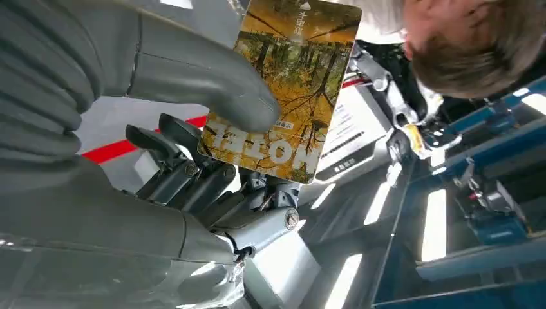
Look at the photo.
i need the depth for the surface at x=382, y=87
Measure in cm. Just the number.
174.7
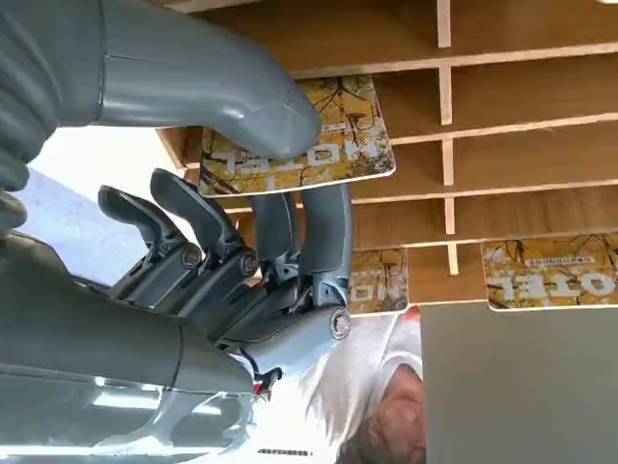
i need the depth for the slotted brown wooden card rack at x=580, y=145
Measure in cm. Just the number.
15.4
